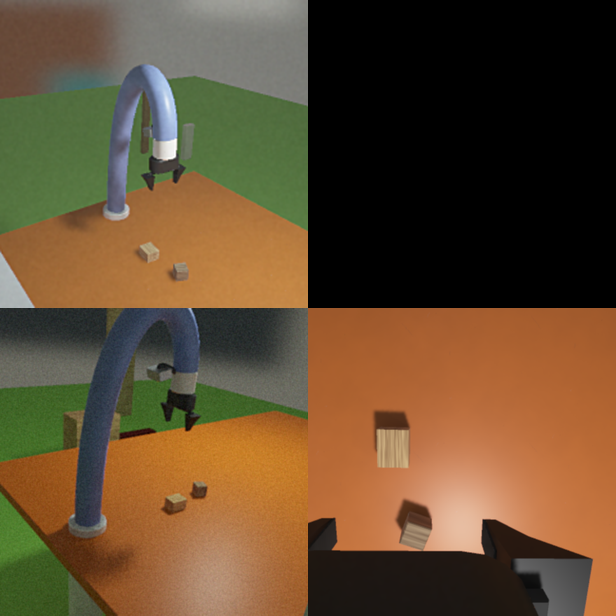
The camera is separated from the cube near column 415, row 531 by 33.9 cm.
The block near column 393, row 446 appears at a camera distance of 31.4 cm.
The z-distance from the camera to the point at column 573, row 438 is 37.0 cm.
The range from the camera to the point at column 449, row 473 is 36.1 cm.
